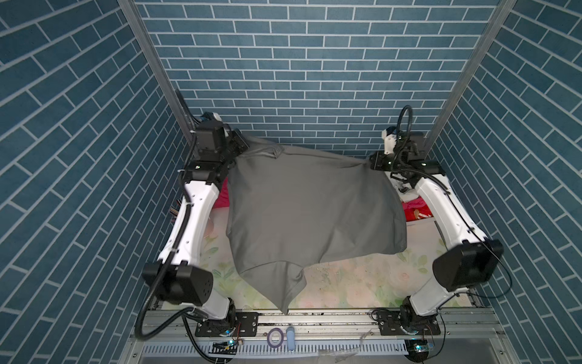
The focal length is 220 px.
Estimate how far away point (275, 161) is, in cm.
71.5
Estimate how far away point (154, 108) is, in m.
0.858
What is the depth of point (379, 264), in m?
0.890
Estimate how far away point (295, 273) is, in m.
0.568
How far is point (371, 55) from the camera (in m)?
0.836
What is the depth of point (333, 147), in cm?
117.7
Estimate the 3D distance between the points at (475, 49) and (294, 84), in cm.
68.0
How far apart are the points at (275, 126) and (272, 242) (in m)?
0.647
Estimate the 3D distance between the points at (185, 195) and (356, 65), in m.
0.776
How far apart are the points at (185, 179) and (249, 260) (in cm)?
26.1
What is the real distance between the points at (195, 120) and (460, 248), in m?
0.697
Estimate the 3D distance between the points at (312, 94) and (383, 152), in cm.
42.7
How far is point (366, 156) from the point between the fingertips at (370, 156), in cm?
1.6
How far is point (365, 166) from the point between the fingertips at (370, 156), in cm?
4.7
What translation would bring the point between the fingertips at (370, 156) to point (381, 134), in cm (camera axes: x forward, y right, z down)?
-6.7, 1.7, -6.5
